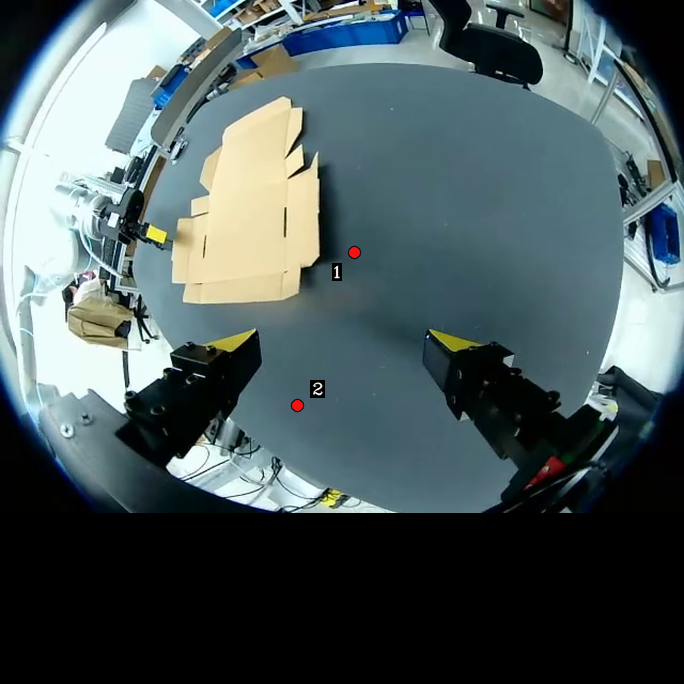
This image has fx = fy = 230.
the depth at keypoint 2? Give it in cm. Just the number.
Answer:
24.3
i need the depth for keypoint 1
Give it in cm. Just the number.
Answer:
25.7
